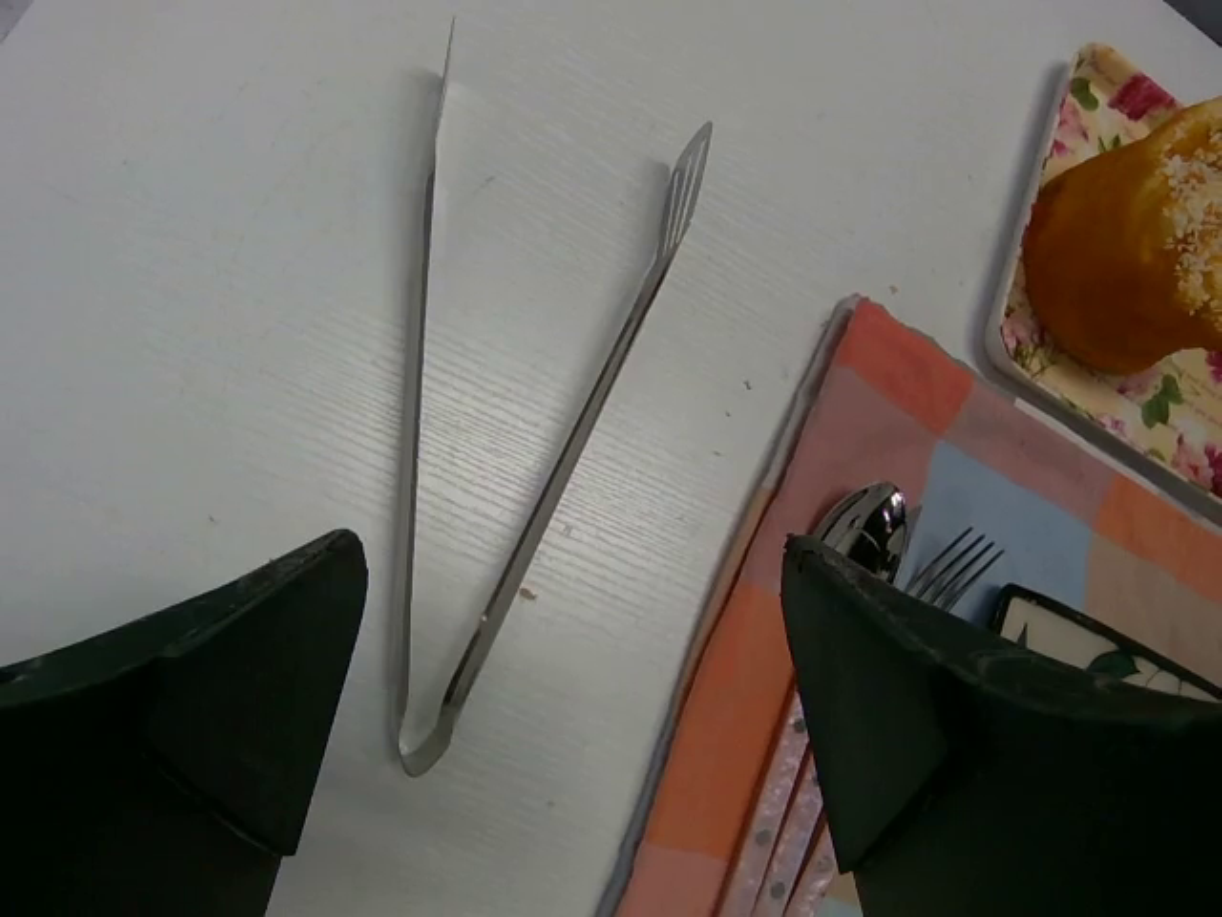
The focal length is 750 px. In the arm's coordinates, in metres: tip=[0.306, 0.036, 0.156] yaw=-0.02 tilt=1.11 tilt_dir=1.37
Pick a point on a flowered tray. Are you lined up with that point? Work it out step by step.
Flowered tray: pixel (1165, 411)
Going straight down, the gripper lands at: (452, 578)
Gap right in the picture ≈ 0.384 m
Gap up in the picture ≈ 0.098 m
Picture right, in the arm's axes = (cos(yaw), sin(yaw)) = (cos(-0.02), sin(-0.02)) = (1.000, -0.020)
Picture up, in the arm's axes = (-sin(yaw), cos(yaw)) = (0.020, 1.000)
Move = gap right × picture right + gap up × picture up = 0.384 × (1.000, -0.020) + 0.098 × (0.020, 1.000) = (0.386, 0.090) m
Target = tip + move = (0.306, 0.036) + (0.386, 0.090) = (0.692, 0.126) m
Length of the move = √(0.386² + 0.090²) = 0.396 m
Lined up (within 0.02 m)? 0.396 ≥ 0.02, so no
